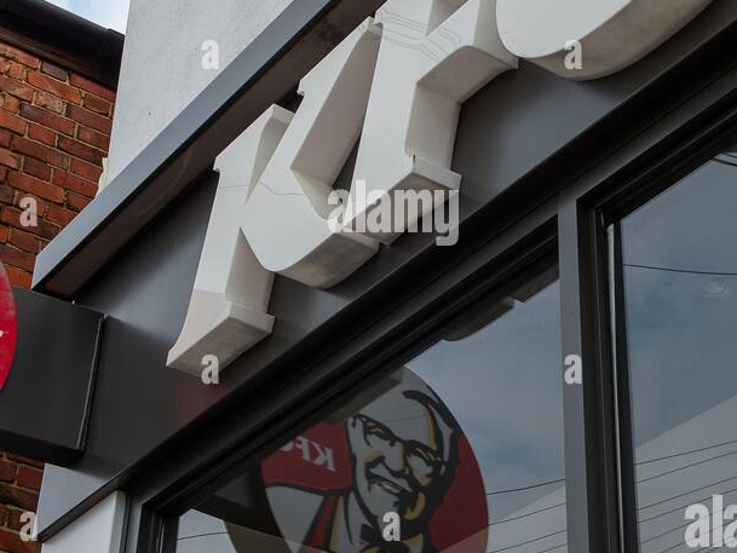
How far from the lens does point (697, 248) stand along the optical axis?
289 cm

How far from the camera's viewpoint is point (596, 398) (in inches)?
114

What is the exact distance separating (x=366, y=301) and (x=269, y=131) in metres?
0.71

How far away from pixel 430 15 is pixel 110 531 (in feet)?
6.35

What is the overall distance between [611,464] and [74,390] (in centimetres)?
238

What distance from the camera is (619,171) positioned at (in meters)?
3.07

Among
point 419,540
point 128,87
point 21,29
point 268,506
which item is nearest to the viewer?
point 419,540

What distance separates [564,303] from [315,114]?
1142 mm

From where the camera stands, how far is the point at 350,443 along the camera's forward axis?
379 centimetres

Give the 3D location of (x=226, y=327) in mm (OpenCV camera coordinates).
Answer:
(-386, 139, 4035)

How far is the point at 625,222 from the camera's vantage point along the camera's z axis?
122 inches

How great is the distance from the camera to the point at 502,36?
3.25 m

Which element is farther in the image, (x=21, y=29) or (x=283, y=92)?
(x=21, y=29)

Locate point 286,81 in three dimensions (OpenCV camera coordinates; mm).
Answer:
(-236, -560, 4248)

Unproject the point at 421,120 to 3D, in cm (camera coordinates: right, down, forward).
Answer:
(13, -37, 350)

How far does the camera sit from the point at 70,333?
4.80m

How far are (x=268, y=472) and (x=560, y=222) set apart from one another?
1330 mm

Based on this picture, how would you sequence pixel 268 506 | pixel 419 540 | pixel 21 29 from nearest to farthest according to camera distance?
1. pixel 419 540
2. pixel 268 506
3. pixel 21 29

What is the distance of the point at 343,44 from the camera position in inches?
153

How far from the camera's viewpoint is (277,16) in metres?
4.41

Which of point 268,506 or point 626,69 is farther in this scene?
point 268,506

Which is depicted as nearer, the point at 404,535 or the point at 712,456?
the point at 712,456

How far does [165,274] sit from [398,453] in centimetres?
136
